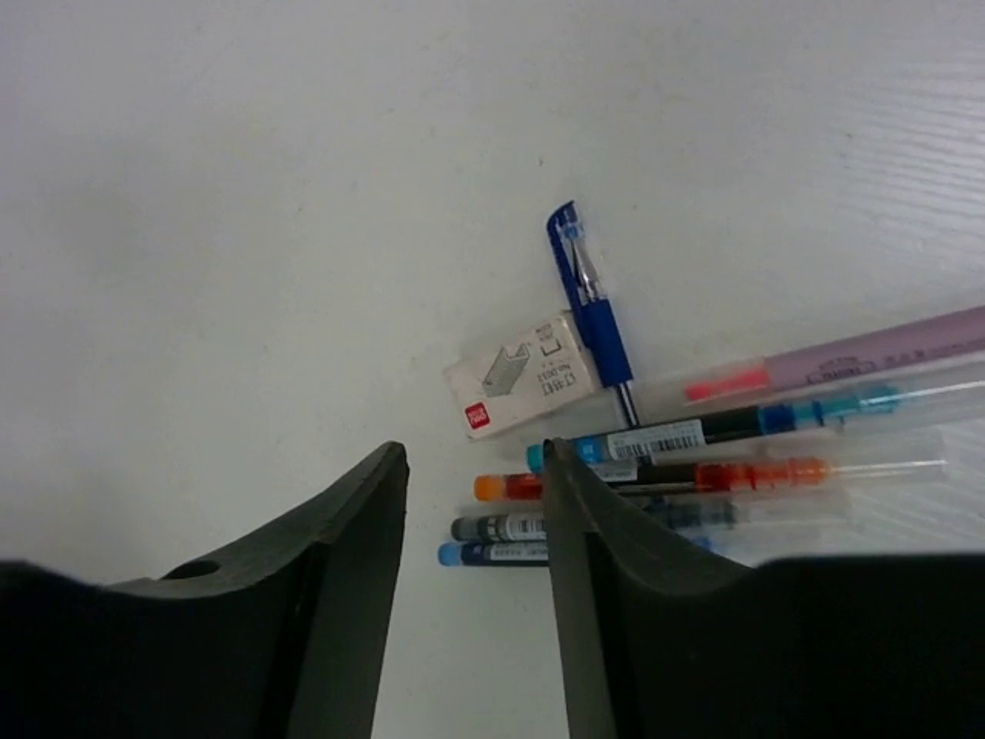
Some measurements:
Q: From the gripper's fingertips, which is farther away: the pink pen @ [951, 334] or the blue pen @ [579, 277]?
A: pink pen
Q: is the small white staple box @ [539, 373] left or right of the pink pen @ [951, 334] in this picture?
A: left
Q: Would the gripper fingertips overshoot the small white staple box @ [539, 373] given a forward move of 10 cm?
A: Yes.
